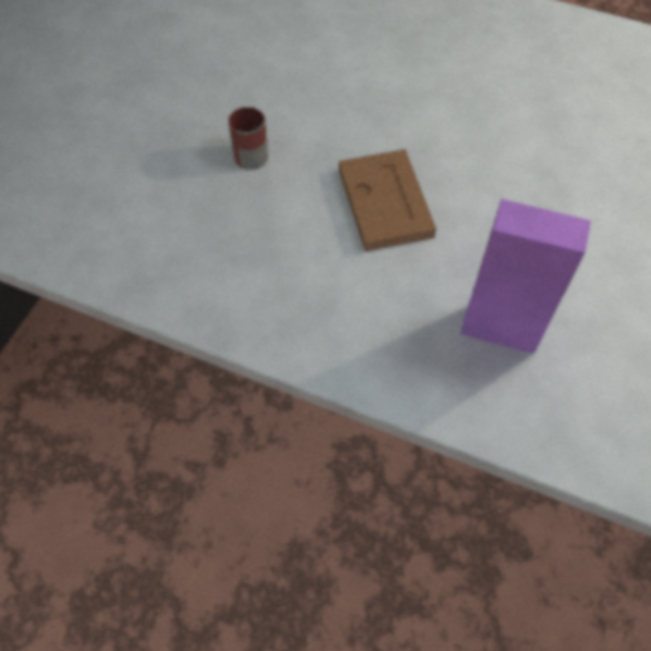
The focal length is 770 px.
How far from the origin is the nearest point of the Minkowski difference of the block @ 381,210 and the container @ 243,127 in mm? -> Roughly 104 millimetres.
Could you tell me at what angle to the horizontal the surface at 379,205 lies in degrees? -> Roughly 1°.
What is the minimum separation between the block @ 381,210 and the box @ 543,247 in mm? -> Roughly 113 millimetres.
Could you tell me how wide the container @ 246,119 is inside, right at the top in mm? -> Roughly 47 millimetres.
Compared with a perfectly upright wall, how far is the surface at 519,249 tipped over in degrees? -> Roughly 0°.
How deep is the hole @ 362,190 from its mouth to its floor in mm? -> Roughly 6 millimetres.
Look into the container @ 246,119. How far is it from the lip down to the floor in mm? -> Roughly 70 millimetres.
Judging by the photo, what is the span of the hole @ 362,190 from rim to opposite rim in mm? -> Roughly 25 millimetres.
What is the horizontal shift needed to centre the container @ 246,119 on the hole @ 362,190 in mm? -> Roughly 179 millimetres.
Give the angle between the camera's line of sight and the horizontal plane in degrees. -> Roughly 60°.
